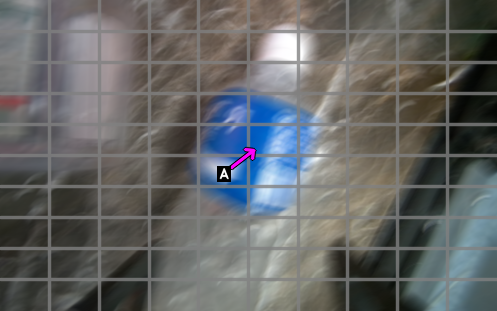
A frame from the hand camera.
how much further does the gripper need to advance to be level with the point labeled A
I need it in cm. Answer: 0.8cm.
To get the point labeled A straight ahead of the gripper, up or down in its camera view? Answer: Up.
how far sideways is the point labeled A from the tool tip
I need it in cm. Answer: 0.5cm to the right.
